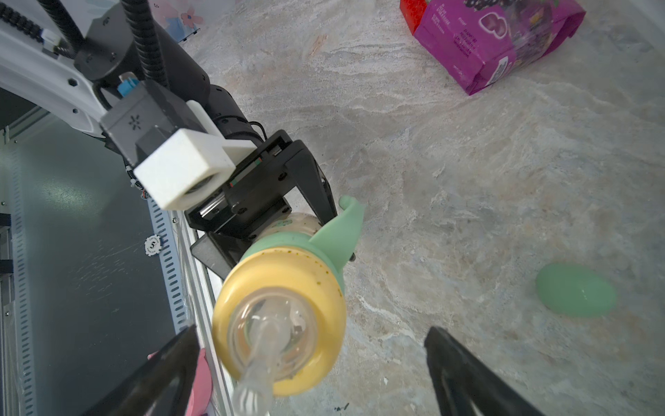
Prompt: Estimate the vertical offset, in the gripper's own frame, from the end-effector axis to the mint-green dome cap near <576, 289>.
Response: 11.0 cm down

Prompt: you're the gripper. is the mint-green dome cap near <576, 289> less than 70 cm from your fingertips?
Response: yes

